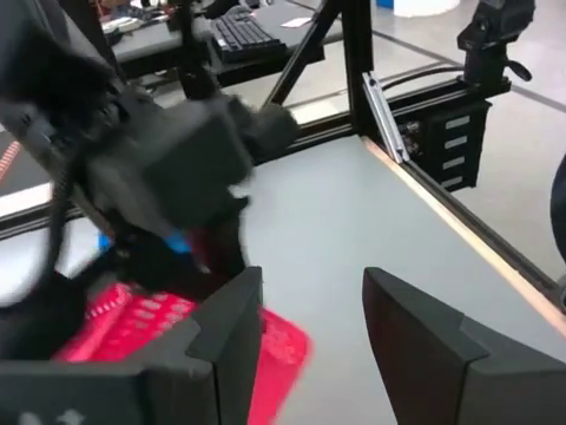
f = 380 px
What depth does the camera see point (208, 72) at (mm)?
~1048 mm

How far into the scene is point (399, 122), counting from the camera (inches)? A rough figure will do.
~27 in

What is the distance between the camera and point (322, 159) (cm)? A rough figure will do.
~66 cm

